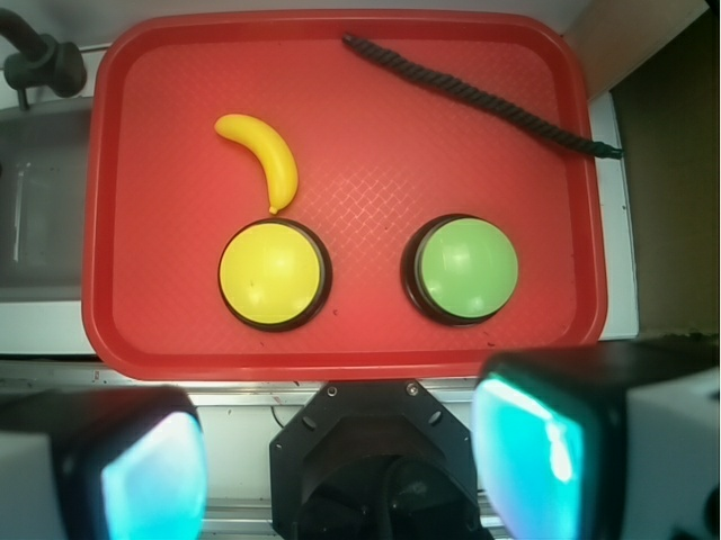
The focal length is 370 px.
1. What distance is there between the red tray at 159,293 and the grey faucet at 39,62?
22.9 centimeters.
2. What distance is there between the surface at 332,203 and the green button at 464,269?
12.1 centimeters.
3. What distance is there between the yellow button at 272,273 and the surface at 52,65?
27.6 centimeters.
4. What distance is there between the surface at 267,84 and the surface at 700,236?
37.3 centimeters.
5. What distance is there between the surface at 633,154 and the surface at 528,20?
15.4 centimeters.
